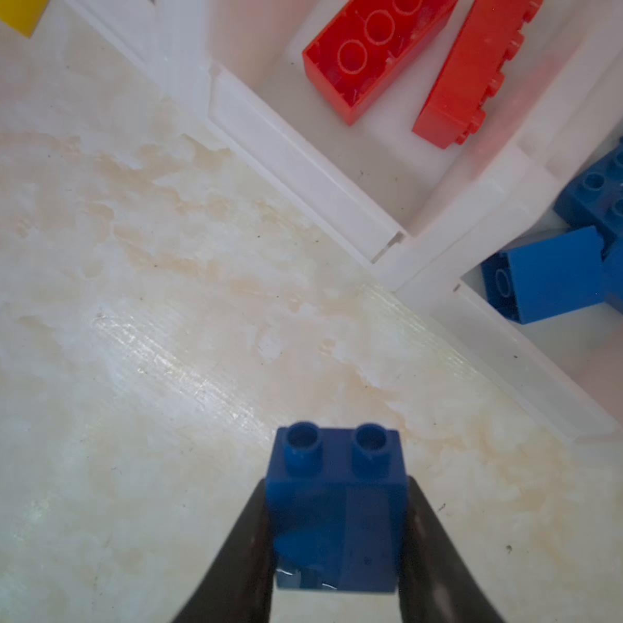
1. After mirroring the image left-to-right, which would appear higher, the blue brick at 542,278 or the blue lego at 338,483?
the blue brick
2. A lid slides in horizontally and hides the blue lego at 338,483 only after hiding the blue brick at 542,278. From which side of the image does it enter: right or left?
right
3. If every pixel's x is replaced by image width minus x, does the blue lego at 338,483 then sit to the left or right of the blue brick at 542,278?
right
